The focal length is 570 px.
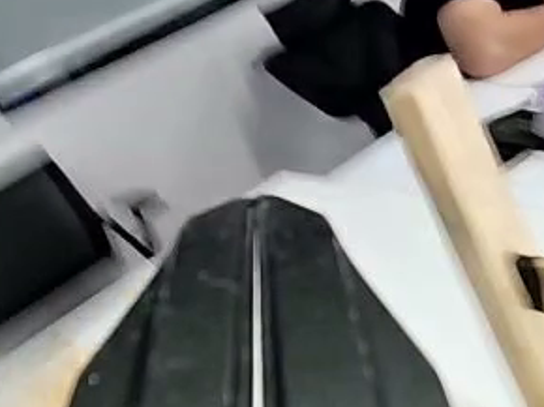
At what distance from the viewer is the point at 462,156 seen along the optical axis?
9.45 inches

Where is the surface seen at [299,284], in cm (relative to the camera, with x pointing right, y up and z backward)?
(0.3, -1.0, -7.1)

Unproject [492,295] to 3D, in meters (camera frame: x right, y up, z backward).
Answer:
(0.094, -0.039, -0.251)

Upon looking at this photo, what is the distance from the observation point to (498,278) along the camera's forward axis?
24.7 centimetres

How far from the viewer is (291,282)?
0.071 m

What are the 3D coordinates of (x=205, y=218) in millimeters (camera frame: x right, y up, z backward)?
(-10, -2, -86)

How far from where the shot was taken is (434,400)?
0.063 m

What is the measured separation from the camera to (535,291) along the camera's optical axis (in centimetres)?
24.8

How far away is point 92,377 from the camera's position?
62 mm

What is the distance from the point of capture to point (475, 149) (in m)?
0.244

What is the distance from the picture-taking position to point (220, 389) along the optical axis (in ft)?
0.200

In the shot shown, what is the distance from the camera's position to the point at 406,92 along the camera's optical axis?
23.6 cm
